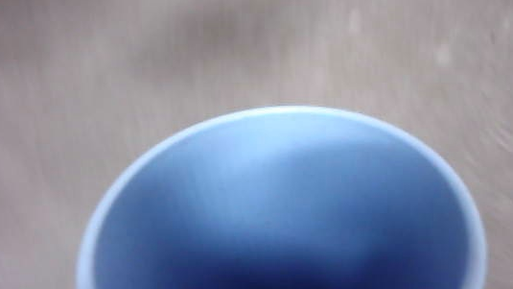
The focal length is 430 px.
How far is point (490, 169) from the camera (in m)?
0.306
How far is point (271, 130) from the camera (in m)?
0.108
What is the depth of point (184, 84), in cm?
26.5
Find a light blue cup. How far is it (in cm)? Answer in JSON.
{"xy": [274, 242], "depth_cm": 12.7}
